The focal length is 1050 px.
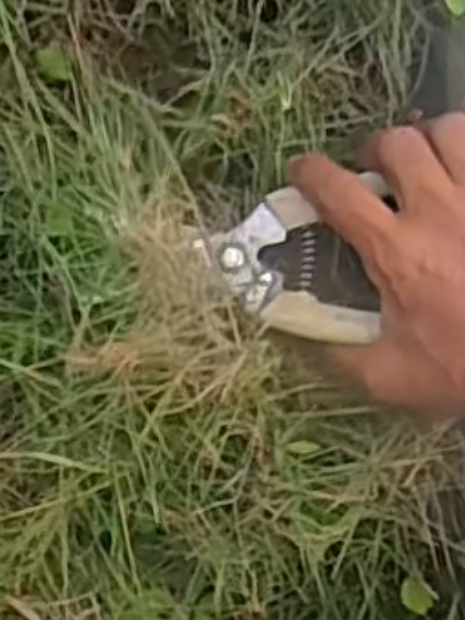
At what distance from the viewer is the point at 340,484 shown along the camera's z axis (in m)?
0.446

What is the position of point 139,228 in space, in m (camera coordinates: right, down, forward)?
(-0.040, -0.034, 0.454)

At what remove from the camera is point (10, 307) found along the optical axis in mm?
469

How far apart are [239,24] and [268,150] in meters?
0.053

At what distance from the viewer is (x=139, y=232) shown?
453 millimetres

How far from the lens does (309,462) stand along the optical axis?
446 mm

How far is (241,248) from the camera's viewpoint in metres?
0.458

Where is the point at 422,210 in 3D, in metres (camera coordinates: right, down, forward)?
(0.072, -0.037, 0.415)

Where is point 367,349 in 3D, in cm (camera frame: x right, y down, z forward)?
(5.6, 1.7, 44.0)

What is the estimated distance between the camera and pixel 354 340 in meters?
0.441

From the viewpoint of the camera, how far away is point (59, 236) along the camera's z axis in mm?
453

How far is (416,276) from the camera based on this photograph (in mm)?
405

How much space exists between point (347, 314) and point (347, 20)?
12.7cm

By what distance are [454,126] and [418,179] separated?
0.093ft

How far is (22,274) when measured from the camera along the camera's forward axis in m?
0.466
